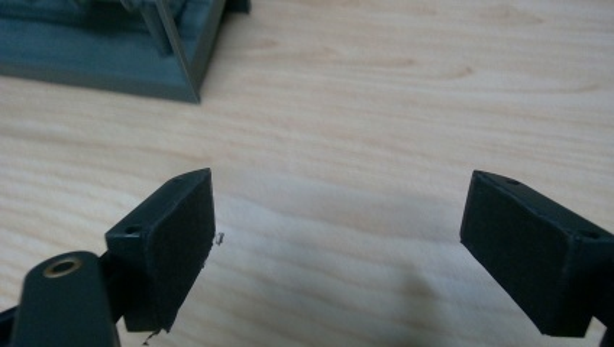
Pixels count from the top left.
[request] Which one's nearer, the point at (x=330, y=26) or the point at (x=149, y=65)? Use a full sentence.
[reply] Comparing the point at (x=330, y=26) with the point at (x=149, y=65), the nearer to the camera is the point at (x=149, y=65).
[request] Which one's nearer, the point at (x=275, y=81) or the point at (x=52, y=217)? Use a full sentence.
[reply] Comparing the point at (x=275, y=81) with the point at (x=52, y=217), the nearer to the camera is the point at (x=52, y=217).
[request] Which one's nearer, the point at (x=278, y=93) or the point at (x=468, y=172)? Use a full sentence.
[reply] Comparing the point at (x=278, y=93) with the point at (x=468, y=172), the nearer to the camera is the point at (x=468, y=172).
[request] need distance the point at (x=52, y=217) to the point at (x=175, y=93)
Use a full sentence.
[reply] As the crow flies, the point at (x=52, y=217) to the point at (x=175, y=93) is 7.9 cm.
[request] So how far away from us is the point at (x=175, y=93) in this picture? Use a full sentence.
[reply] The camera depth at the point at (x=175, y=93) is 16.5 cm.
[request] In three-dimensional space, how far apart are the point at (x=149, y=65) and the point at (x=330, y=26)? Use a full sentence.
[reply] The vector from the point at (x=149, y=65) to the point at (x=330, y=26) has a length of 11.4 cm.
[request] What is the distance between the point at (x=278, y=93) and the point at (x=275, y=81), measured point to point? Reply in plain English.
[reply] Straight-line distance, the point at (x=278, y=93) to the point at (x=275, y=81): 1.0 cm.
